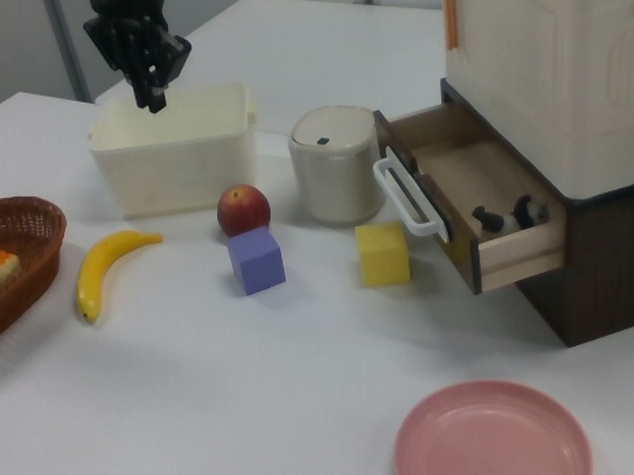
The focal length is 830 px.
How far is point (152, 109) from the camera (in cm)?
91.7
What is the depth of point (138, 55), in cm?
86.3
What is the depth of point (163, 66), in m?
0.859
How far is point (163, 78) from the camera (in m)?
0.871
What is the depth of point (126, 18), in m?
0.821
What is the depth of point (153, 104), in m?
0.912
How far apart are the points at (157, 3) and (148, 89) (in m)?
0.105
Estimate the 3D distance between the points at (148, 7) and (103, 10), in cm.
4.4
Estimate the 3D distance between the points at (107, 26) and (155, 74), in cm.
6.9
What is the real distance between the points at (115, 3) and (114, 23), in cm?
5.8
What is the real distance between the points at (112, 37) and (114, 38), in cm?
0.2
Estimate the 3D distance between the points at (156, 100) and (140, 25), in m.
0.096
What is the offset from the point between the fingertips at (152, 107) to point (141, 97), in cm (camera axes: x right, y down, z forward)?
-1.0, -1.0, -0.8
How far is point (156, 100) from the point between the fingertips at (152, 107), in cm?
2.6
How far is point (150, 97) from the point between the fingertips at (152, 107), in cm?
2.9
